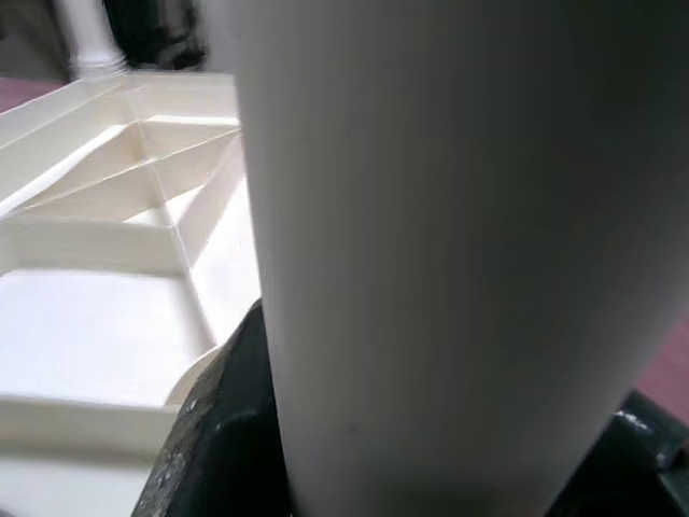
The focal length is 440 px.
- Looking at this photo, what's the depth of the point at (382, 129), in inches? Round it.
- 2 inches
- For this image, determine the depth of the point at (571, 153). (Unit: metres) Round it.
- 0.04 metres
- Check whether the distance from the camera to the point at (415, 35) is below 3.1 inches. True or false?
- true
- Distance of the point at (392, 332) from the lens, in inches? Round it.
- 2 inches
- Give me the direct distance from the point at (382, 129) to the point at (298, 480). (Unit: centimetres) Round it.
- 5 centimetres
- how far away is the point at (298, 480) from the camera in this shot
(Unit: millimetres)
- 61 millimetres
